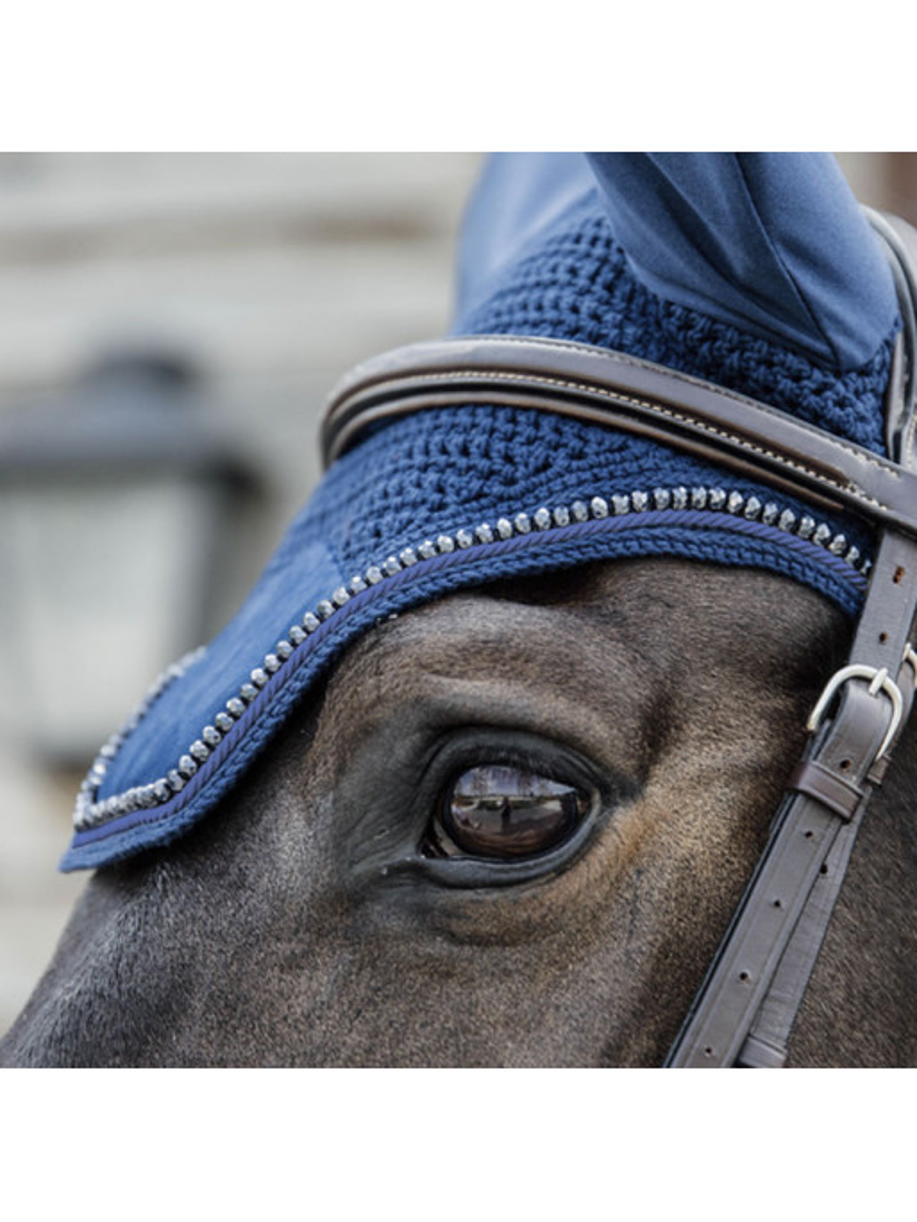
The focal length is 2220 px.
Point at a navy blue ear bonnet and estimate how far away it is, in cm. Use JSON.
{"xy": [499, 497], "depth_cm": 58.5}
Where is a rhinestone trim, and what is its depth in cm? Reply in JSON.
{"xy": [390, 569], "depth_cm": 58.0}
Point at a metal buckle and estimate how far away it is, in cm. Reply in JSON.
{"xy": [873, 690], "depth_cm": 56.2}
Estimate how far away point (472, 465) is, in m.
0.592
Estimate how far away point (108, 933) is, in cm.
58.5
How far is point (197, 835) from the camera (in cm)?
58.6
